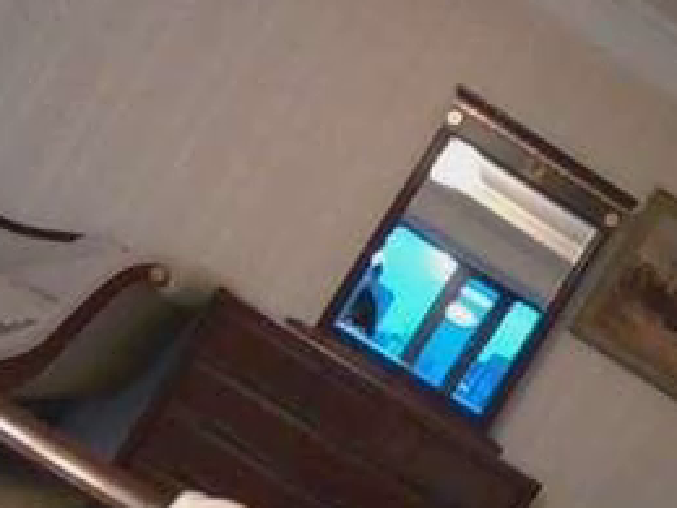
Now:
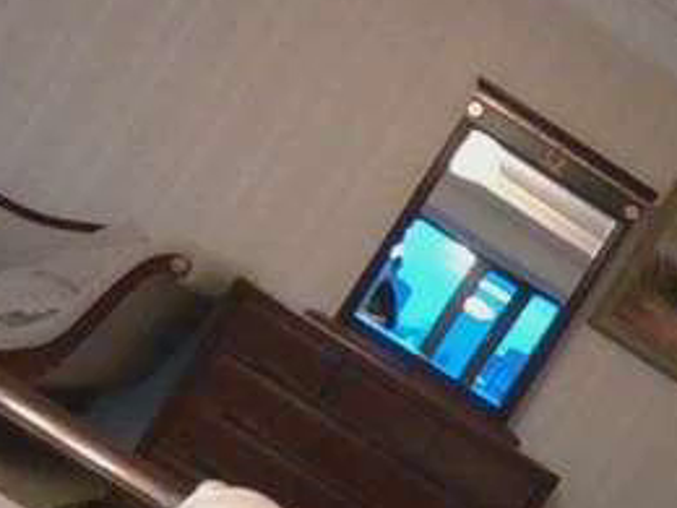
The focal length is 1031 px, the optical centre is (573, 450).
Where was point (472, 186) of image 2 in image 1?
[454, 193]
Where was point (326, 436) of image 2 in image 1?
[307, 445]
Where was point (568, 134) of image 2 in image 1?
[548, 142]
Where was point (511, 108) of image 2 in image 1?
[491, 116]
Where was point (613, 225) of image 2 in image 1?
[593, 232]
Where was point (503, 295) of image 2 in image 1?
[485, 301]
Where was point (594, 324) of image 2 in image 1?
[575, 330]
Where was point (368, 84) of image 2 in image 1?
[347, 93]
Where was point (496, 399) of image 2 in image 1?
[477, 406]
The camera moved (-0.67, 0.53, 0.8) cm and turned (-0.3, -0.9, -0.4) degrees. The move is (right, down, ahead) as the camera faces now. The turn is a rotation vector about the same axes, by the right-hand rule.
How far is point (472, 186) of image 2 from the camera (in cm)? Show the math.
Same point in image 1: (454, 193)
Lens distortion: small
Corrected for the turn = (454, 193) rotated by (0.3, 0.9, 0.4) degrees = (472, 187)
Shift in y = 187 - 186 = 1 px, too small to triangulate
Estimated depth: about 358.7 cm
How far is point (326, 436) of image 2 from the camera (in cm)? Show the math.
Same point in image 1: (307, 445)
Lens distortion: small
Corrected for the turn = (307, 445) rotated by (0.3, 0.9, 0.4) degrees = (324, 438)
Shift in x = 324 - 326 = -2 px, too small to triangulate
Estimated depth: about 314.2 cm
